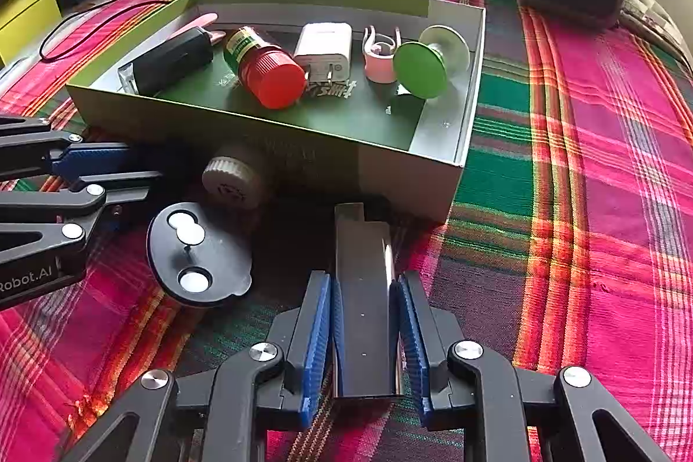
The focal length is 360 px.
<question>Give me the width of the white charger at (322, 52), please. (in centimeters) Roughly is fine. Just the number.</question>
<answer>3</answer>
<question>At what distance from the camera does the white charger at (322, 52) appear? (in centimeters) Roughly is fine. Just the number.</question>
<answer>19</answer>
